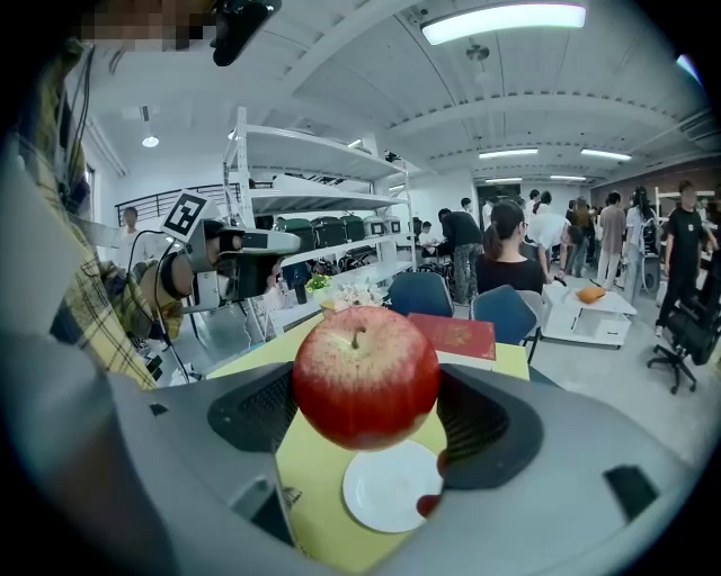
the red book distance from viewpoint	42 centimeters
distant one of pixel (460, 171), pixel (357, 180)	pixel (460, 171)
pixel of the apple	(365, 377)
